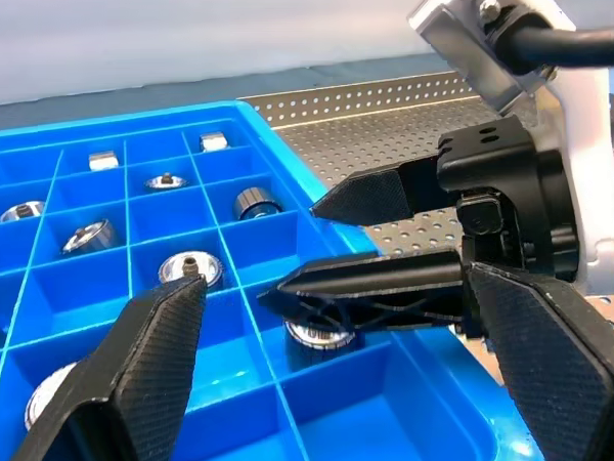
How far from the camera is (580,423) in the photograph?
65mm

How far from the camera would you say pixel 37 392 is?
6.46 inches

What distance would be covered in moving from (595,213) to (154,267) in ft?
0.69

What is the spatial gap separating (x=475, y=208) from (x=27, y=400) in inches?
7.59

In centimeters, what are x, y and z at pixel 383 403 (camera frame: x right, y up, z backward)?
(3.5, -8.0, -18.8)

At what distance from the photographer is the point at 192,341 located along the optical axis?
0.09 m

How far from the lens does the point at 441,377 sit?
14.5 centimetres

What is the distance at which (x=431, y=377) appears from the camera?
151 millimetres

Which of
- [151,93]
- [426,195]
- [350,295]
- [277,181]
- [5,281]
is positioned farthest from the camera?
[151,93]

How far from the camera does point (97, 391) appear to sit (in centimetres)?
6.0

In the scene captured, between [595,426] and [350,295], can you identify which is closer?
[595,426]

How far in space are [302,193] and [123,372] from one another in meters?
0.18

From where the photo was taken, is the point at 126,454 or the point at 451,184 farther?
the point at 451,184

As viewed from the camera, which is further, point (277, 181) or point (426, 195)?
point (277, 181)

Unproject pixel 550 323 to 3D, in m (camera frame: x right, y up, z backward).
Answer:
(0.043, -0.017, -0.073)

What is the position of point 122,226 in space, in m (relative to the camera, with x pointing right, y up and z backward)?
(-0.119, 0.002, -0.258)

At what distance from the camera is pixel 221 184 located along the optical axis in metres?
0.28

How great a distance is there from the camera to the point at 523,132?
0.403ft

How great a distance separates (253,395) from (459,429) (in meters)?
0.07

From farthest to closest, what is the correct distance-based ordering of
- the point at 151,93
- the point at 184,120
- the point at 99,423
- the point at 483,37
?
the point at 151,93 > the point at 184,120 > the point at 483,37 > the point at 99,423

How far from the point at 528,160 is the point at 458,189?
0.02 m

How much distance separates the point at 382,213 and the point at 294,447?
3.98 inches

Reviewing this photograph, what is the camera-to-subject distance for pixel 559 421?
7.1cm
